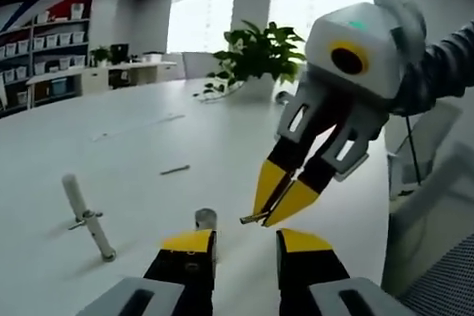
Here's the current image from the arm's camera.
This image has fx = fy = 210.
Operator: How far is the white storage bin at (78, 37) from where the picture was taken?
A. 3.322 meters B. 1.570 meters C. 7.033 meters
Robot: A
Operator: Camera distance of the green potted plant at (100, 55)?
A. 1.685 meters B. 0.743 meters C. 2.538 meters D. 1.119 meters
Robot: C
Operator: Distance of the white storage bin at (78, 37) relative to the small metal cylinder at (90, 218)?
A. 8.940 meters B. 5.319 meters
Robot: B
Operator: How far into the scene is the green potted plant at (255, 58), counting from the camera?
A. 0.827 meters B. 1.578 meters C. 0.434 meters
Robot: A
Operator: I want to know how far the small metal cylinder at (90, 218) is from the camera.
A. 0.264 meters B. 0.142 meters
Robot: B
